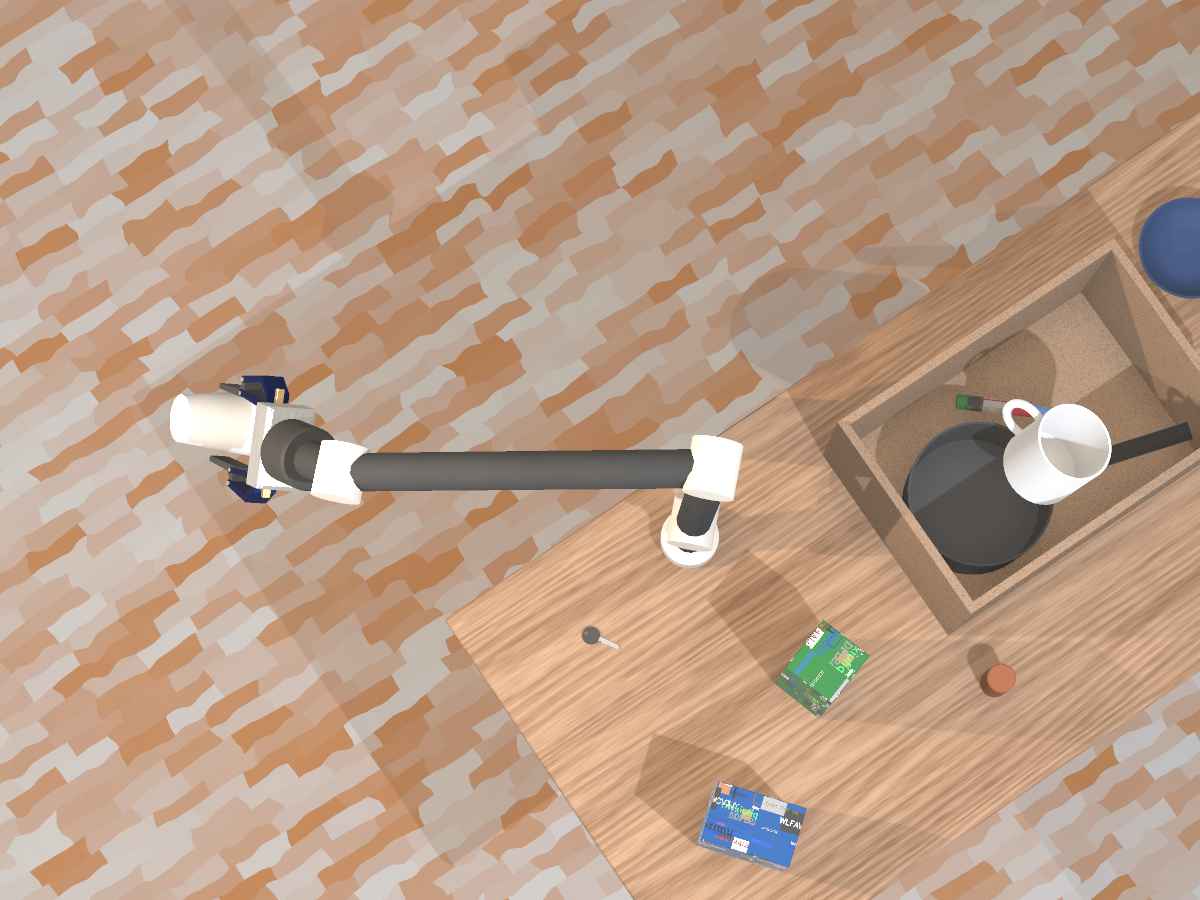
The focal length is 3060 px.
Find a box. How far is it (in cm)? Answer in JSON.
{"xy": [821, 669], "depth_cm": 339.9}
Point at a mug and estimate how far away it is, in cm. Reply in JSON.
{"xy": [1054, 451], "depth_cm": 352.8}
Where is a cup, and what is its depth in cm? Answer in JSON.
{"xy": [213, 421], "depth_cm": 339.4}
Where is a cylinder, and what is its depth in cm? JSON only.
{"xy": [998, 680], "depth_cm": 353.1}
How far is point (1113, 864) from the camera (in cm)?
444.0
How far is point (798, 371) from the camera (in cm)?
456.1
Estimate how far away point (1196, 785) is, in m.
4.46
